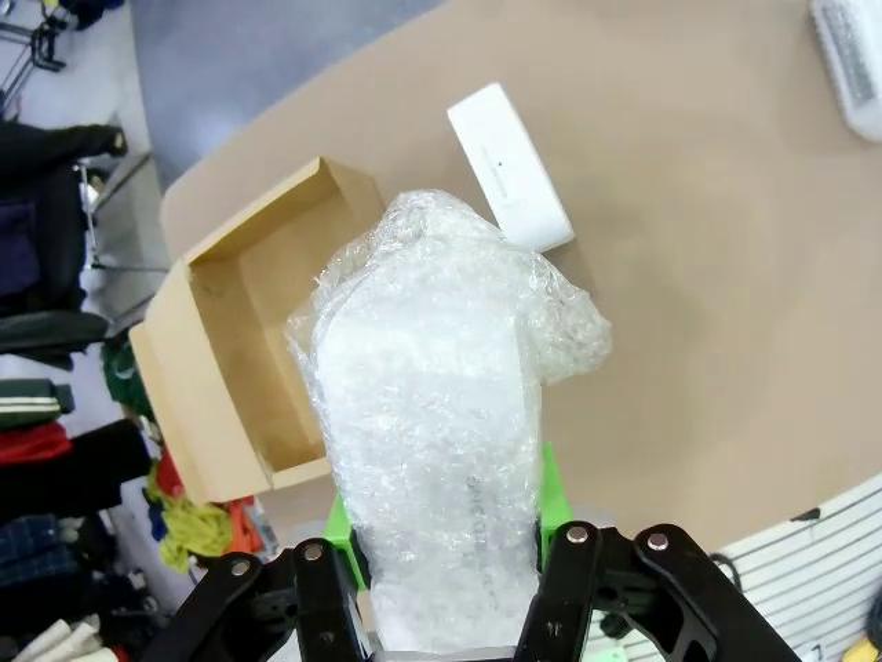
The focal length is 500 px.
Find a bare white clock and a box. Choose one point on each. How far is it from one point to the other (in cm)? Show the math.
Bare white clock: pixel (510, 166), depth ~ 35.8 cm
Box: pixel (236, 352), depth ~ 47.3 cm
Difference across the image ~ 29.4 cm
Depth difference = 47.3 - 35.8 = 11.5 cm
Total distance = sqrt(difference across the image**2 + depth difference**2) = sqrt(29.4**2 + 11.5**2) = 31.6 cm
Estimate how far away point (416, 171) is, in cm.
45.4
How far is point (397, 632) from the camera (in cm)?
13.5
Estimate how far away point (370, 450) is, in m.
0.115
